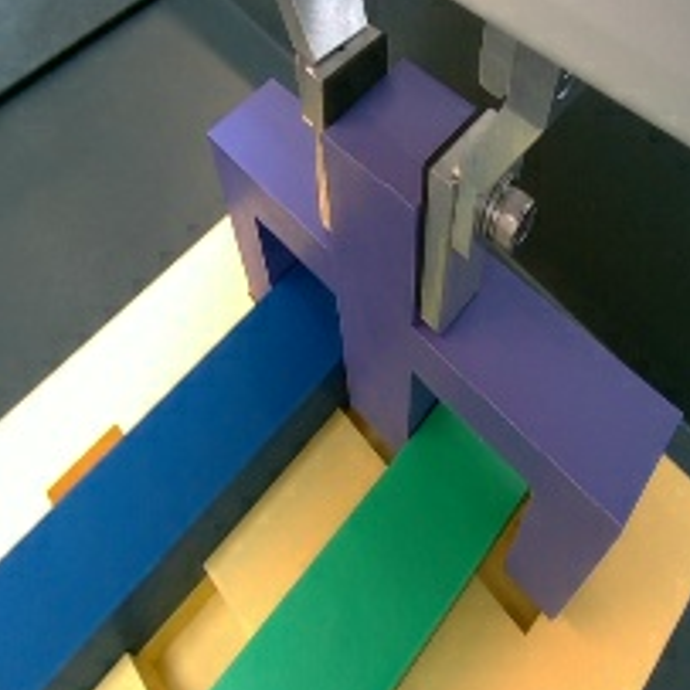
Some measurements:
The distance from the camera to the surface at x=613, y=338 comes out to 28cm.
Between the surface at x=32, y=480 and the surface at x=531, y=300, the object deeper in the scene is the surface at x=32, y=480.
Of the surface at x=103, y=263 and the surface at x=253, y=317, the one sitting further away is the surface at x=103, y=263.
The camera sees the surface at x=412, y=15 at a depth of 30cm.
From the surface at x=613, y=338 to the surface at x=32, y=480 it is 28cm.
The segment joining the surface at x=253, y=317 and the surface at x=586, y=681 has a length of 15cm.
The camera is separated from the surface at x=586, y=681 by 17cm.
